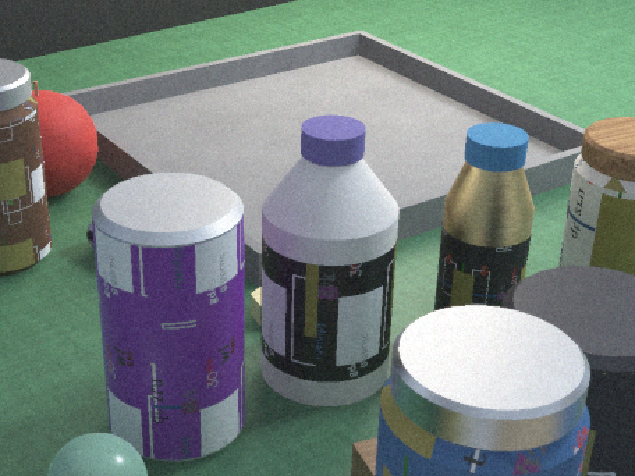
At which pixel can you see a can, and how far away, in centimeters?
[171, 313], 47.1 centimeters

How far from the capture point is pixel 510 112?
868 mm

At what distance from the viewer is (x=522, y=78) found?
974mm

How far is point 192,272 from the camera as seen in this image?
46.4 centimetres

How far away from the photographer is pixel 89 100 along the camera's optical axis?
0.865 meters

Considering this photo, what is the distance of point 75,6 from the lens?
39.36 inches

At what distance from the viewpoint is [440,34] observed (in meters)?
1.076

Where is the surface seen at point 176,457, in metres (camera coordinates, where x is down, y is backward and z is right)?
(0.101, -0.508, -0.065)

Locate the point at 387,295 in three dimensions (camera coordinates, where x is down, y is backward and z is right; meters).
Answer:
(0.028, -0.545, 0.034)

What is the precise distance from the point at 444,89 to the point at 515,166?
392mm

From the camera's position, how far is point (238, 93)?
0.918 metres

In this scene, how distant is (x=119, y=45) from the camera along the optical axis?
102.7cm
